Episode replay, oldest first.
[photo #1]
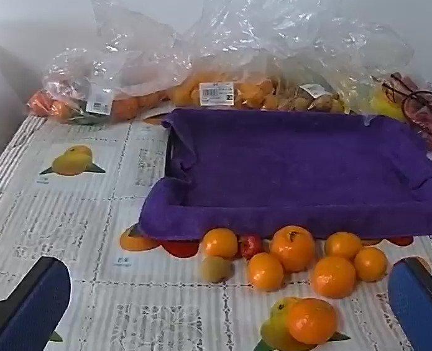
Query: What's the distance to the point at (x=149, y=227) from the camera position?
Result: About 15.0 inches
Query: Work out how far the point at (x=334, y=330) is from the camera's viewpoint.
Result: About 11.4 inches
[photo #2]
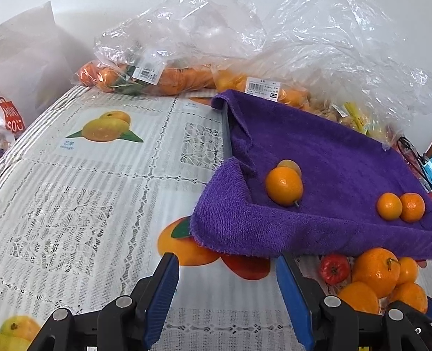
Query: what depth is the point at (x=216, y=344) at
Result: About 4.0 inches
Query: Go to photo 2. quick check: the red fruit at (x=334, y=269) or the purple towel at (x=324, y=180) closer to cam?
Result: The red fruit
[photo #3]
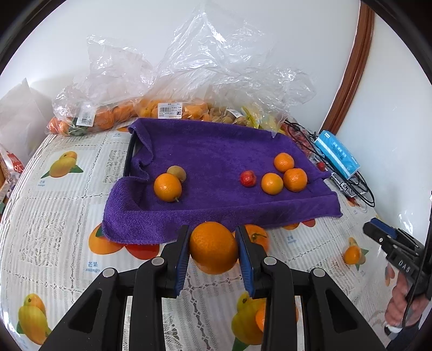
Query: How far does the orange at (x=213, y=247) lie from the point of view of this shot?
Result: About 3.6 inches
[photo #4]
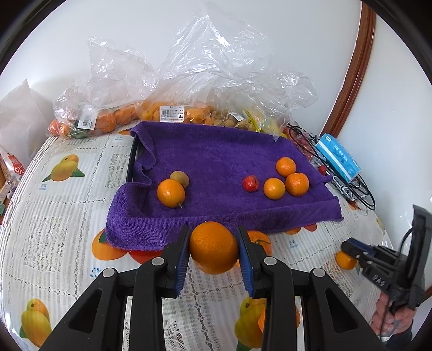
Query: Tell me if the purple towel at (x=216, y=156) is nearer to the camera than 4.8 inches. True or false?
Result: False
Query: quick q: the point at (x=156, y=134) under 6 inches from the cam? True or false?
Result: False
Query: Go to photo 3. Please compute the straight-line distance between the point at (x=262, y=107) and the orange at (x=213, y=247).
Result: About 12.2 inches
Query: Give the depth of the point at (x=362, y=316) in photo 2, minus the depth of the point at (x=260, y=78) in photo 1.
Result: -20.5 inches
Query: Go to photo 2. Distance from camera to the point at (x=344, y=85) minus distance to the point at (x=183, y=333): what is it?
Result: About 8.5 inches
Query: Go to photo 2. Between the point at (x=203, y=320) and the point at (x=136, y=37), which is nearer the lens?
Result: The point at (x=203, y=320)
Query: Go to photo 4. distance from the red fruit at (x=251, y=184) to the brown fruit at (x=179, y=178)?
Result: About 4.1 inches
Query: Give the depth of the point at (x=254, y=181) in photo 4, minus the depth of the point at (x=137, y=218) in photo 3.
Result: 4.1 inches
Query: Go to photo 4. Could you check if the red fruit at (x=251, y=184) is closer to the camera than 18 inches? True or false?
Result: True
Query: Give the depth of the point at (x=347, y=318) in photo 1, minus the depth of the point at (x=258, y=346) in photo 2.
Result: 8.4 inches
